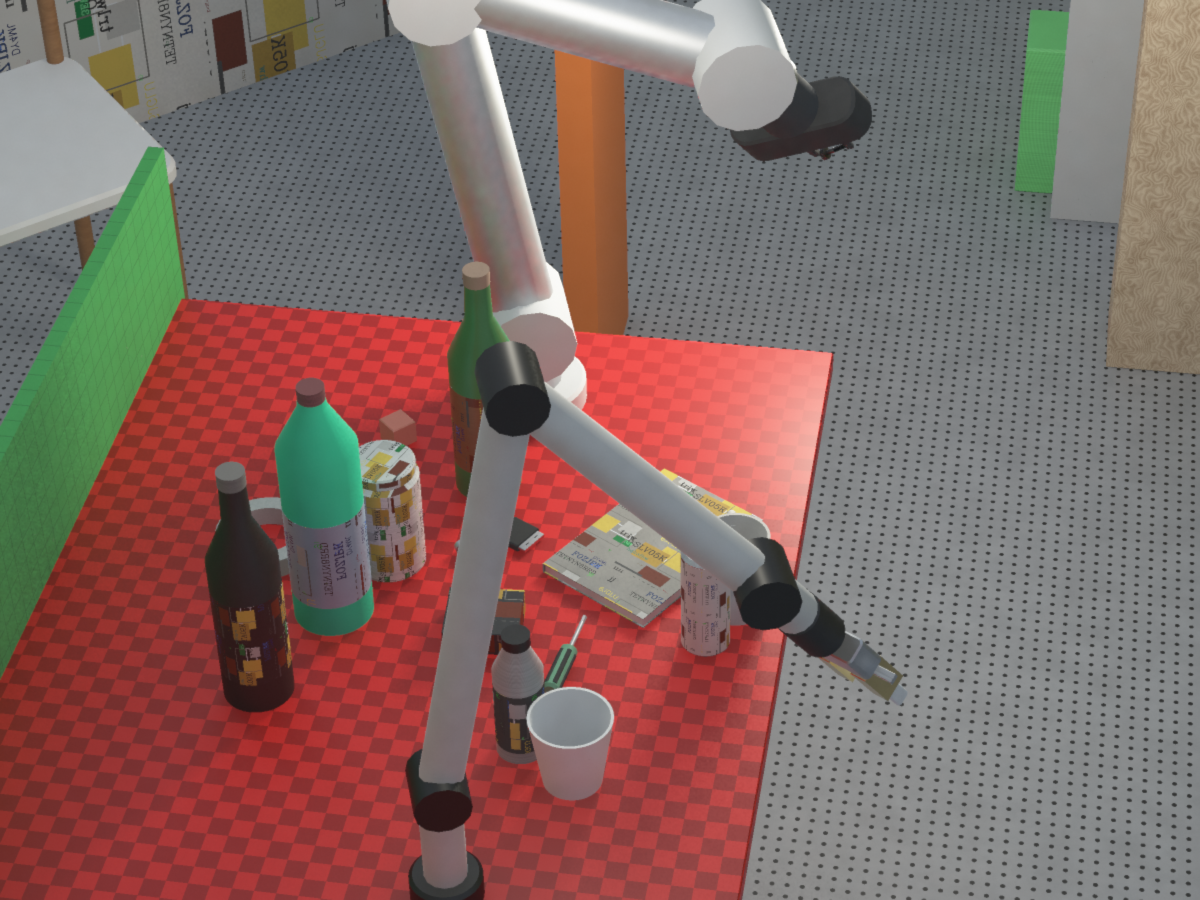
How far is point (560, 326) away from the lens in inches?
129.07

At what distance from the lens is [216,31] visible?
526.7cm

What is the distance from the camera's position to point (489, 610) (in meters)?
2.547

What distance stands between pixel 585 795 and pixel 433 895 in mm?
219

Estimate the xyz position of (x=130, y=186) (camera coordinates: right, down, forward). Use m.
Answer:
(-0.562, -0.315, 3.391)

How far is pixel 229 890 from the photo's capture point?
2810 mm

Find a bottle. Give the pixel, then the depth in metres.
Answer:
(247, 602), 2.905 metres

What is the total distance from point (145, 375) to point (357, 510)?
1.845ft

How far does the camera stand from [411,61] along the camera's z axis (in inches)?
213.69

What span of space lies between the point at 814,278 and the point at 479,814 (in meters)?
2.135

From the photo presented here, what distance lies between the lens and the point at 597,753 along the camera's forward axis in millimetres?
2852

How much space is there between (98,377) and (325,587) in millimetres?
439

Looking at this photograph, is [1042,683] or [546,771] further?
[1042,683]

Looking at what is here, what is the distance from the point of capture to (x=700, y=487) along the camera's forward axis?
3.254 m

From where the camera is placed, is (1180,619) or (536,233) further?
(1180,619)

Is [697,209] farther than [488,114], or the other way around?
[697,209]

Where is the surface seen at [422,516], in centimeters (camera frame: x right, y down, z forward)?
(-19.7, 7.4, 314.1)

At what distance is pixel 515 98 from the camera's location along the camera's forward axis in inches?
209.35
